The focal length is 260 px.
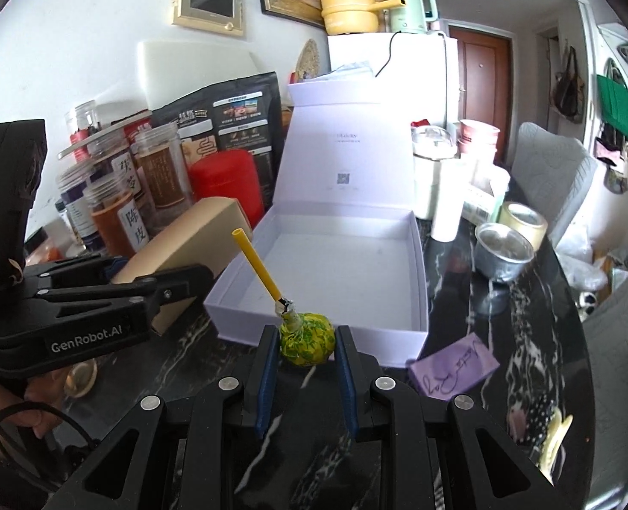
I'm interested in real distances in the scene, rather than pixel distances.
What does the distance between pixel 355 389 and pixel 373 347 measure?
0.165 metres

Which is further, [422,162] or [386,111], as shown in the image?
[386,111]

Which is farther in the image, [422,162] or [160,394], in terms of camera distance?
[422,162]

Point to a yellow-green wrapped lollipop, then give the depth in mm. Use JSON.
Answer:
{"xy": [307, 344], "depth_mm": 104}

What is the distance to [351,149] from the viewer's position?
1.339 ft

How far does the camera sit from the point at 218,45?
0.464 m

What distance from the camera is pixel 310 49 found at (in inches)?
22.22

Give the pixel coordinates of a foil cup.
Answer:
(503, 252)

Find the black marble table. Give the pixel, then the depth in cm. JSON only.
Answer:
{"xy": [522, 335], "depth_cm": 23.5}

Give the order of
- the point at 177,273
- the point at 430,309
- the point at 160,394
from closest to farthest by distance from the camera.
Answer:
the point at 177,273 → the point at 160,394 → the point at 430,309

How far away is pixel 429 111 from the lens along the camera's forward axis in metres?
0.823

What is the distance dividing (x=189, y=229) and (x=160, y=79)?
44.7 centimetres

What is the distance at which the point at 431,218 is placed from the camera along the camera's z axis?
0.438 metres

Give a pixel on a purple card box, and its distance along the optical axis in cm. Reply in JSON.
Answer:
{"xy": [453, 371], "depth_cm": 20.7}

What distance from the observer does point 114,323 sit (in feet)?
0.259

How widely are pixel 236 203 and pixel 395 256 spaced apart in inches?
10.35

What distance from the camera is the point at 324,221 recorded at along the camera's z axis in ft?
1.355

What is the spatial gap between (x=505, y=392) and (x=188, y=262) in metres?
0.307

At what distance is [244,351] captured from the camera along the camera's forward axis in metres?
0.267

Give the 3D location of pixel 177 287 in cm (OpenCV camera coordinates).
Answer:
(-7.5, 1.7, 13.0)

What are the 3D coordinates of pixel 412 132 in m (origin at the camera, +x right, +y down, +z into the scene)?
(0.171, -0.213, 0.398)
